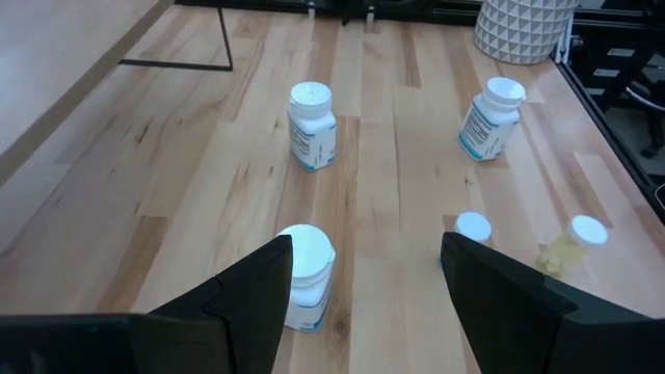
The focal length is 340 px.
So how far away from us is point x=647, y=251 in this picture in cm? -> approx. 32 cm
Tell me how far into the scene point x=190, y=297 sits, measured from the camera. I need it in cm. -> approx. 7 cm
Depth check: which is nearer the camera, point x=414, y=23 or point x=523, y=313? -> point x=523, y=313
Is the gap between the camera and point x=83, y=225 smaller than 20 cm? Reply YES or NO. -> NO
